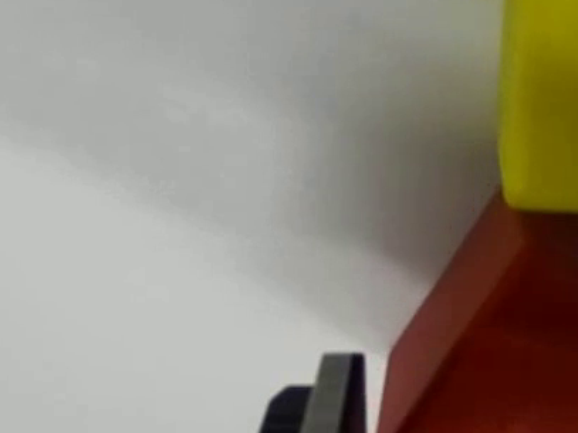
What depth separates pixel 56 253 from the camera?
0.212m

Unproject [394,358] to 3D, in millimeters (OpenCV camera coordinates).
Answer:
(22, 29, 200)

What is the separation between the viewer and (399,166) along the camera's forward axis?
19.5 cm

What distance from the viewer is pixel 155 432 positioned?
0.220 metres

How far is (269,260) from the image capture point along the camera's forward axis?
0.205 metres

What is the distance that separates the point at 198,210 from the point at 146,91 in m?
0.026

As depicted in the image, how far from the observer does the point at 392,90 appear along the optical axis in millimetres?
191

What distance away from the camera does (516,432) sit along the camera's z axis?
15.3 centimetres

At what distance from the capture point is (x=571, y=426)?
0.151m

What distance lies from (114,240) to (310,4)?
6.4cm

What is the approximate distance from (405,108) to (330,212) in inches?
1.04

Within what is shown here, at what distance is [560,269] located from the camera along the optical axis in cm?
14.4

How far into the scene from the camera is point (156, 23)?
196 millimetres

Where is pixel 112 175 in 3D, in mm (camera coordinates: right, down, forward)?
(-35, -8, 206)

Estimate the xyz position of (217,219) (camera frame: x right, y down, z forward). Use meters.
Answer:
(-0.014, 0.001, 0.204)

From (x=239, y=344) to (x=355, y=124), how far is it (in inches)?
2.13
